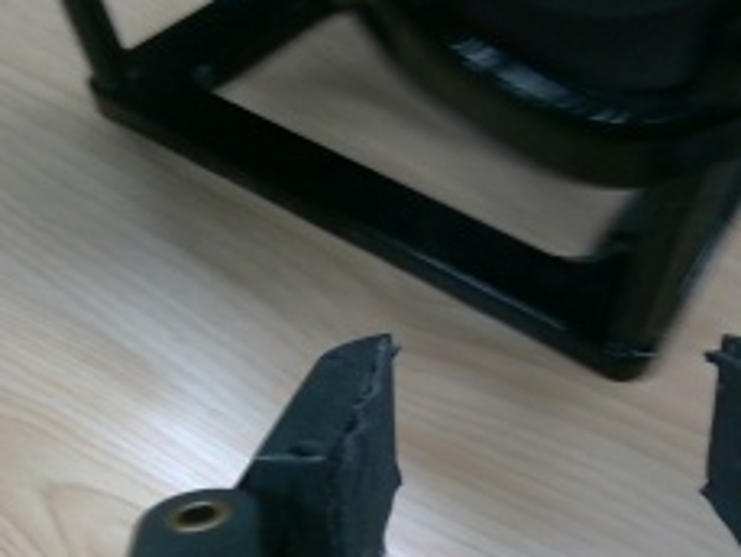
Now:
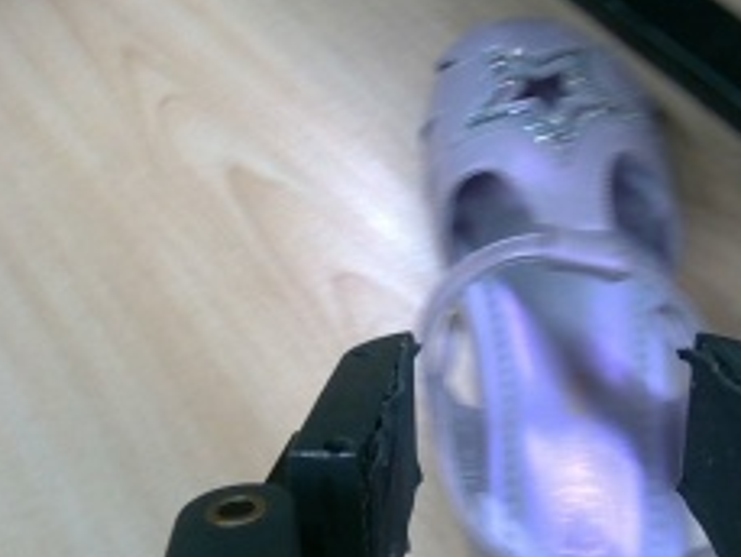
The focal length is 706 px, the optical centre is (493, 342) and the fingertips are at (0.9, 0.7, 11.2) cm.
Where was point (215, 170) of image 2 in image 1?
out of view
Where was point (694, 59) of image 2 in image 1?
[376, 230]
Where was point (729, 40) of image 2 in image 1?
[405, 210]
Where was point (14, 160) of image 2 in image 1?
out of view
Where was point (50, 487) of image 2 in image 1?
out of view
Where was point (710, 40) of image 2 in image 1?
[388, 213]
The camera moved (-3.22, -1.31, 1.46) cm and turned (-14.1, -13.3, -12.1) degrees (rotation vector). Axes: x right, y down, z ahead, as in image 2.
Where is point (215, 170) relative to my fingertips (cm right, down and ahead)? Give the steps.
In image 1: out of view, so can't triangulate
Estimated depth ~ 23.3 cm
Right of the camera = (x - centre x) * depth / focal length = (215 - 493) * 23.3 / 706 = -9.2 cm
Down from the camera = (y - centre y) * depth / focal length = (170 - 342) * 23.3 / 706 = -5.7 cm
Offset = (right, down, depth) - fingertips = (-9.2, -5.7, 23.3) - (0.9, 0.7, 11.2) = (-10.1, -6.4, 12.1) cm
Between the fingers? no
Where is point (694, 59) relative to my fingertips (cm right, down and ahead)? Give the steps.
In image 1: (376, 230)
Lens distortion: small
Without the rotation = (376, 230) rotated by (14.1, 13.3, 12.1) degrees = (585, 36)
Disparity in x = 585 - 694 = -109 px
Pixels from centre = 585 - 493 = 92 px
Depth = (focal length * move right - pixels from centre * move ahead) / disparity = (706 * (-3.22) - 92 * 1.46) / (-109) = (-2273.32 - 134.32) / (-109) = -2407.64 / (-109) = 22.1 cm
Right of the camera = (x - centre x) * depth / focal length = (694 - 493) * 22.1 / 706 = 6.3 cm
Down from the camera = (y - centre y) * depth / focal length = (59 - 342) * 22.1 / 706 = -8.9 cm
Offset = (right, down, depth) - fingertips = (6.3, -8.9, 22.1) - (0.9, 0.7, 11.2) = (5.4, -9.6, 10.9) cm
Between the fingers? no
